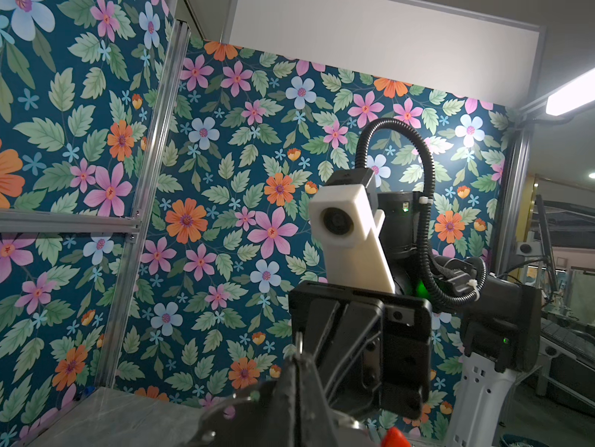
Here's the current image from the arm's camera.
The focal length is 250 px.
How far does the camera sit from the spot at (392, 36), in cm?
76.2 cm
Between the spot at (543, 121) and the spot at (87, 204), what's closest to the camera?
The spot at (87, 204)
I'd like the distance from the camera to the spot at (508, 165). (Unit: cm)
71.6 cm
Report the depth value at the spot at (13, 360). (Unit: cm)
44.9 cm
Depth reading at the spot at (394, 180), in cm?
72.3 cm
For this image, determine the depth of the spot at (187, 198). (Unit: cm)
71.9 cm
